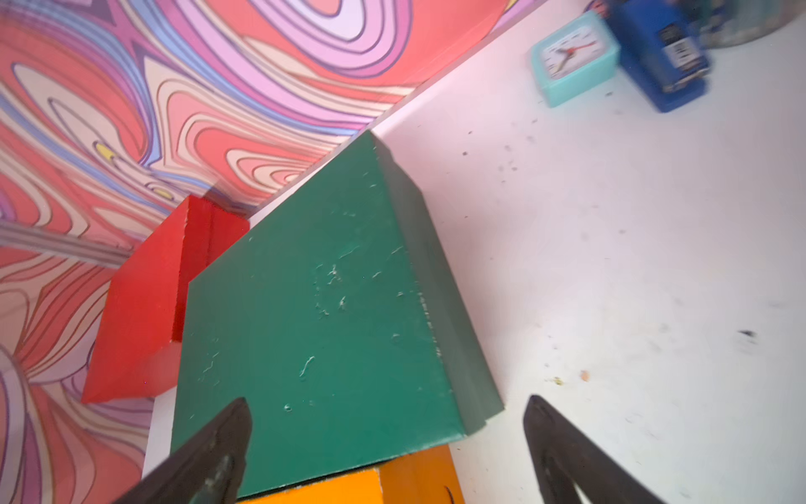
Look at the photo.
1. Where would the teal clock be in the camera's coordinate system (x right, y down, z forward)? Give x, y, z in centimeters.
[18.6, -18.0, 28.1]
2. camera frame (x right, y down, z forward): where is the dark green shoebox relative to the fingertip point, in centimeters?
[-5.1, 0.8, 13.8]
